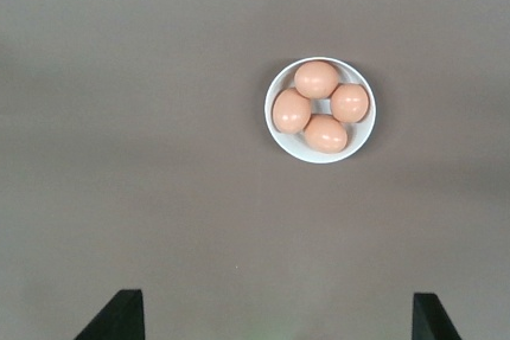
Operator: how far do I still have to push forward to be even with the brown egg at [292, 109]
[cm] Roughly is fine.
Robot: 34 centimeters more.
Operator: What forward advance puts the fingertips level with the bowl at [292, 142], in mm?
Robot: Close to 358 millimeters.
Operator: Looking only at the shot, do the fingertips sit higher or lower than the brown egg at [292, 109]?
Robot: In the shot, the fingertips appear lower than the brown egg at [292, 109].
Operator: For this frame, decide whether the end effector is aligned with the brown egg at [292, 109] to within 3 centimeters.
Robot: No
